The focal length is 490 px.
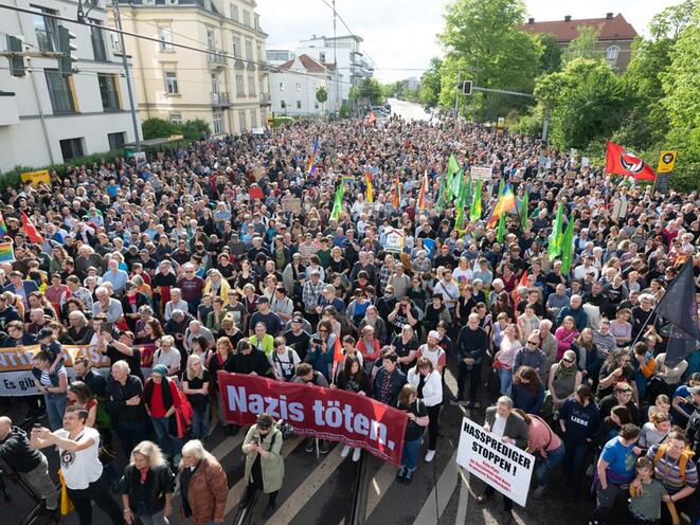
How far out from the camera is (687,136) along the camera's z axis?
24.4 m

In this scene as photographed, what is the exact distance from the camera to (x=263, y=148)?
105ft

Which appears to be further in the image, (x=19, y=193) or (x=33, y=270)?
(x=19, y=193)

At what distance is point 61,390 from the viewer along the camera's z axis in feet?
21.1

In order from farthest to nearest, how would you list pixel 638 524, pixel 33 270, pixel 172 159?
pixel 172 159
pixel 33 270
pixel 638 524

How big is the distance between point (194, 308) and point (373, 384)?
14.3 feet

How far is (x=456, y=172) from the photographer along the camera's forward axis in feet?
58.4

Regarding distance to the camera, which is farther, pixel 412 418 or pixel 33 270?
pixel 33 270

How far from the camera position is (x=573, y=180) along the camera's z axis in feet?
67.0

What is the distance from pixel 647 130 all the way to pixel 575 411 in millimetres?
29096

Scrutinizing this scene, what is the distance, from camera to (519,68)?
52.7 metres

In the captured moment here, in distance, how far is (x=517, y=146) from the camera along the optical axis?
112ft

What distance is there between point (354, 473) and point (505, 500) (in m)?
1.97

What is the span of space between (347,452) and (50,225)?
30.4 feet

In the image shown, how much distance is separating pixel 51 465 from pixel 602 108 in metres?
34.4

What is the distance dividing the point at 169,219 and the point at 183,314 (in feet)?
20.1

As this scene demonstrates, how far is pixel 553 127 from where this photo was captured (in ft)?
121

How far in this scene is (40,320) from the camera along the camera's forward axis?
750 cm

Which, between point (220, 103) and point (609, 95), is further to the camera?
point (220, 103)

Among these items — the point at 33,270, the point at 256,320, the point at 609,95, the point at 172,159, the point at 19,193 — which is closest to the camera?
the point at 256,320

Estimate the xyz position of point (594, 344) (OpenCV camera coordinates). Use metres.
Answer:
(3.60, 1.21, 7.14)

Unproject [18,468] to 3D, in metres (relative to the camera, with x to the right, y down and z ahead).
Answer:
(-3.49, 2.17, 5.10)

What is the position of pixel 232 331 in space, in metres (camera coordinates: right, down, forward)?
(-1.78, 1.05, 7.35)
